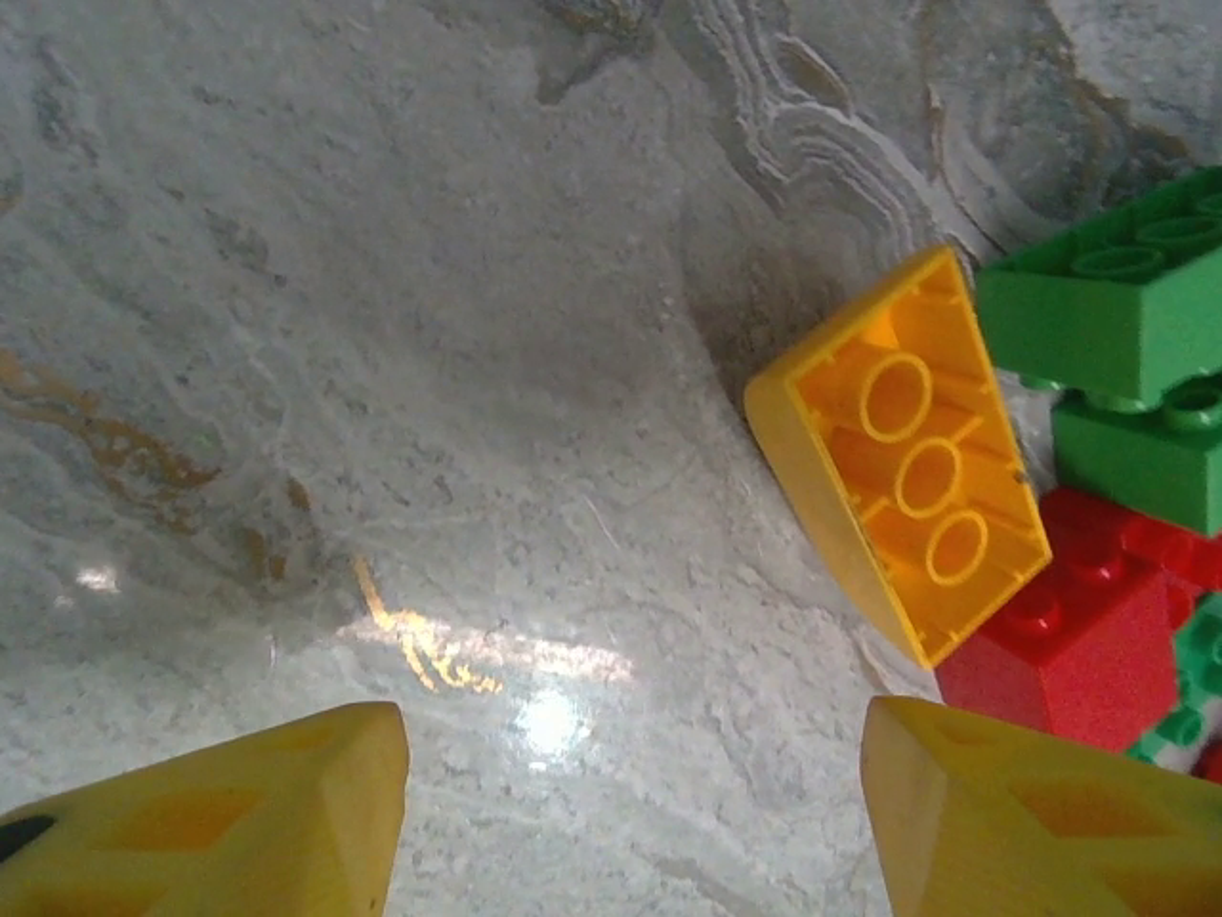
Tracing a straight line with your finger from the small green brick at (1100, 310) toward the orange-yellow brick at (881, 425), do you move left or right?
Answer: Left
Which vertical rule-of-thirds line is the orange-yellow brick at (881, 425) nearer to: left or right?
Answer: Right
